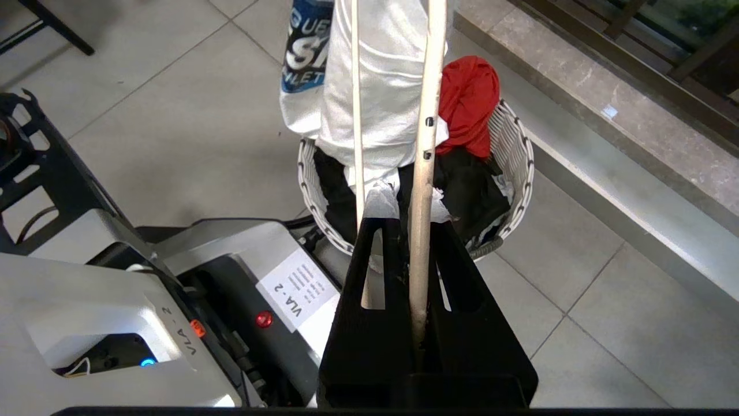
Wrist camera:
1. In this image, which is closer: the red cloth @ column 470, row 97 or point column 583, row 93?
The red cloth @ column 470, row 97.
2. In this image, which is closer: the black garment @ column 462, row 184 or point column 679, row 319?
The black garment @ column 462, row 184.
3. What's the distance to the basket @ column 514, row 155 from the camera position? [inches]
About 24.6 in.
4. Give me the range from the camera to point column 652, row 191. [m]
About 0.733 m.
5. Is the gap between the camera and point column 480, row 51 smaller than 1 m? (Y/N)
Y.
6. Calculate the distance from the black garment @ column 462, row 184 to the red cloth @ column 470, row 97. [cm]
About 13.3 cm.
